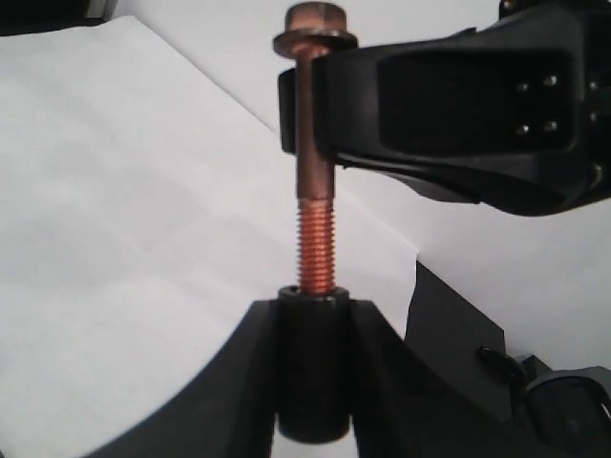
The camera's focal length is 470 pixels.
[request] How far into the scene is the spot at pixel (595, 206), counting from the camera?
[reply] 60cm
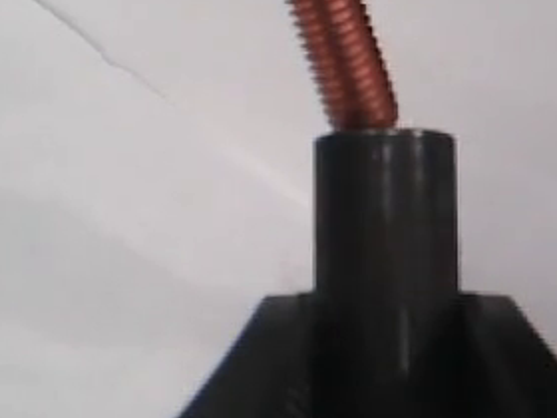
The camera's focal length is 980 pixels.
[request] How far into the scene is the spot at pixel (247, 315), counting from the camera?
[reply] 61cm
